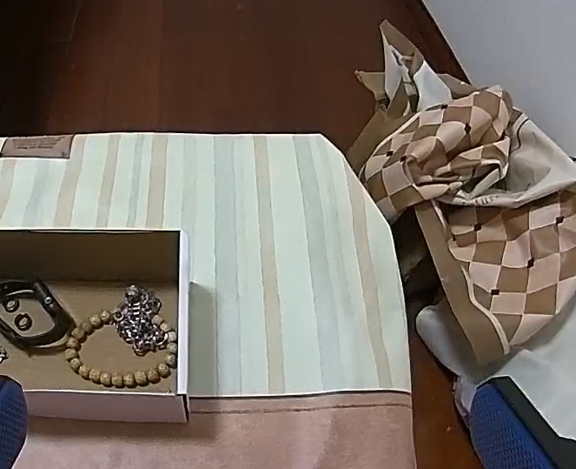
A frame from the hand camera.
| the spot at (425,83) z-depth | 94 centimeters |
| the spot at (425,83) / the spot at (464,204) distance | 27 centimeters |
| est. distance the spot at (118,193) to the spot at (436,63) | 112 centimeters |
